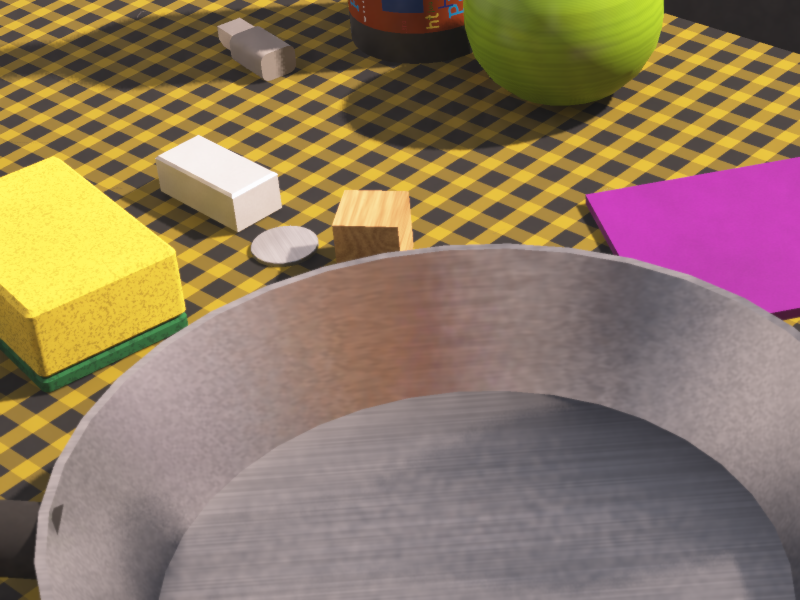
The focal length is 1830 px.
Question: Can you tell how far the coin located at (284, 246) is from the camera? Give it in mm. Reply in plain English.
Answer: The camera depth at the coin located at (284, 246) is 696 millimeters.

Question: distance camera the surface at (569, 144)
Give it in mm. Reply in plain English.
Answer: The estimated depth of the surface at (569, 144) from the camera is 745 millimeters.

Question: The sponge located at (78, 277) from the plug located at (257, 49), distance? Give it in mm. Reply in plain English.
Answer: The Euclidean distance from the sponge located at (78, 277) to the plug located at (257, 49) measures 211 millimeters.

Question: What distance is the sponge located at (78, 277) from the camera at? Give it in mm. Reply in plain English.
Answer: From where the picture was taken, the sponge located at (78, 277) is about 630 millimeters away.

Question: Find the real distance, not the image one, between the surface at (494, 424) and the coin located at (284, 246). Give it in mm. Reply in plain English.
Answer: Measured point to point, the surface at (494, 424) and the coin located at (284, 246) are 139 millimeters apart.

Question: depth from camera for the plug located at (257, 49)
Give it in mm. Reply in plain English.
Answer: The depth of the plug located at (257, 49) is 807 millimeters.

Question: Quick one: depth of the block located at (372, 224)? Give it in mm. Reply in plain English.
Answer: The z-distance from the camera to the block located at (372, 224) is 662 millimeters.

